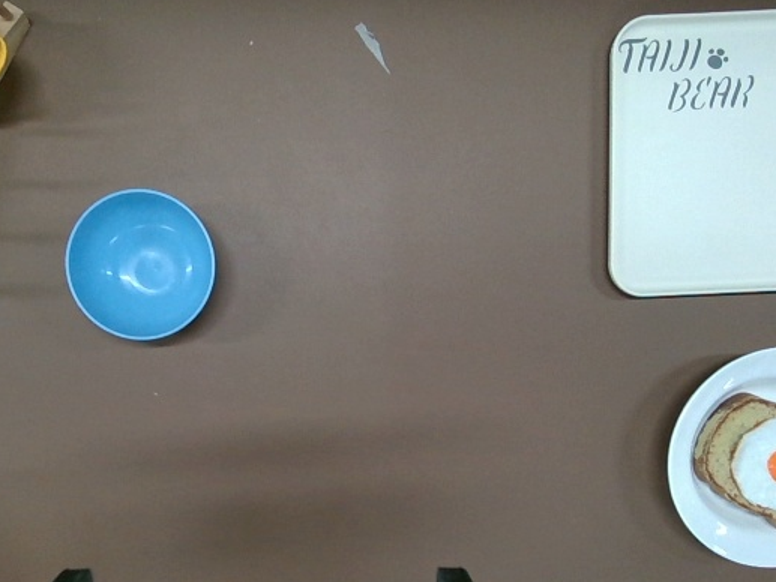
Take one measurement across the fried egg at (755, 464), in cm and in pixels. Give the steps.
True span: about 7.5 cm
Edge pixels: (755, 428), (755, 503)
Span in the image = 503 - 428 = 75 px
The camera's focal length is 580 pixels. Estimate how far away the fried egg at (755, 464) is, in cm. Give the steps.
Distance from the camera = focal length * true span / span in the image = 580 * 7.5 / 75 = 58.0 cm
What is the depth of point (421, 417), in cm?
58.9
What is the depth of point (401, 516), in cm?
59.9
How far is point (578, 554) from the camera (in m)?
0.605
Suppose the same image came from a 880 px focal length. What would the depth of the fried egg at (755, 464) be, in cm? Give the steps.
Distance from the camera = focal length * true span / span in the image = 880 * 7.5 / 75 = 88.0 cm
